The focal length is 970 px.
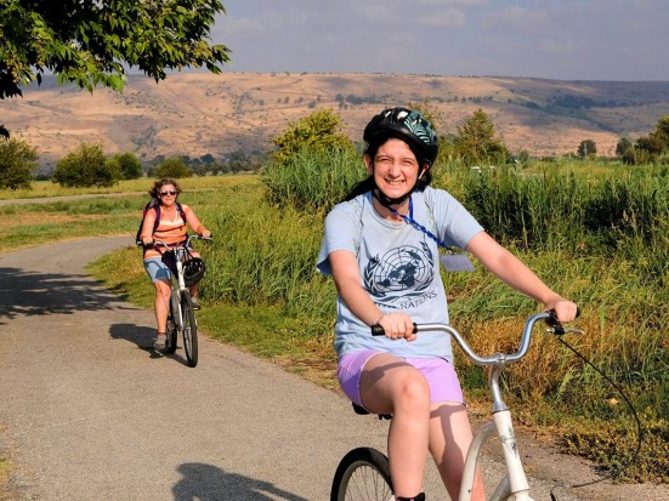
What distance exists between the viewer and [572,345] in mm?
8227

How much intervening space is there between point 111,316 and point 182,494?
8.61 meters

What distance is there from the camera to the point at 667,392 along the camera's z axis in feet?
24.2

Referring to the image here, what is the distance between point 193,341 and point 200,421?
218cm

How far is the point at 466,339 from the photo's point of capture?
9.14m

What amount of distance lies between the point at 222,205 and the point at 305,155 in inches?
70.6

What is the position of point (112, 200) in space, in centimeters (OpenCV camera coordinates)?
(-1180, -264, 5169)

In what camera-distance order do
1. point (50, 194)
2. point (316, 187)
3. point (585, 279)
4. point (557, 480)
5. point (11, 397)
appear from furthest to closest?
point (50, 194)
point (316, 187)
point (585, 279)
point (11, 397)
point (557, 480)

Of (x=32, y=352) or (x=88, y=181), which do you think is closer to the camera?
(x=32, y=352)

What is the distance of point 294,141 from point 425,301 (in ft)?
105

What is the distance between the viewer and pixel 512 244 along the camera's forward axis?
12473mm

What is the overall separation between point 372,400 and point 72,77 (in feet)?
26.6

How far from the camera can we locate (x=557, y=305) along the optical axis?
319 cm

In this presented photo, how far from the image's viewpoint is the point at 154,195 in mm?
10430

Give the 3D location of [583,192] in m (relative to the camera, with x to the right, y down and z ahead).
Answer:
(3.40, -0.80, 13.21)

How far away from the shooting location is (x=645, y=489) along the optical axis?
5426 millimetres

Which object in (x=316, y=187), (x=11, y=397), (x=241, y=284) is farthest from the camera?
(x=316, y=187)

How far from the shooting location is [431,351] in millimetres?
3579

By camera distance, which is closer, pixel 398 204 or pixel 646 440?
pixel 398 204

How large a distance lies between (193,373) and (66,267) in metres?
13.9

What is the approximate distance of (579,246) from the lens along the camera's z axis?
1248 centimetres

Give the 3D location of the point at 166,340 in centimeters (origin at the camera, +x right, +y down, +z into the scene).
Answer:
(-178, 96, 1036)
